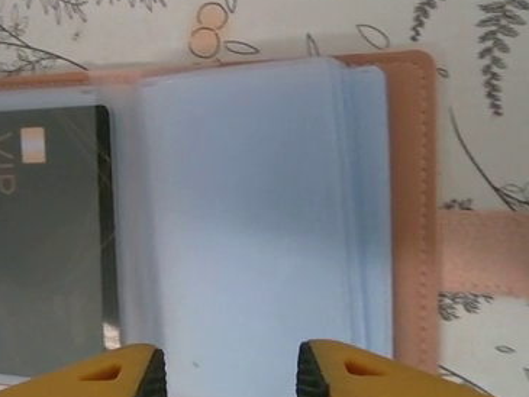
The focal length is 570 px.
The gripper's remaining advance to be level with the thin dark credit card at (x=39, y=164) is 9.0 centimetres.
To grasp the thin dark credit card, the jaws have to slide left.
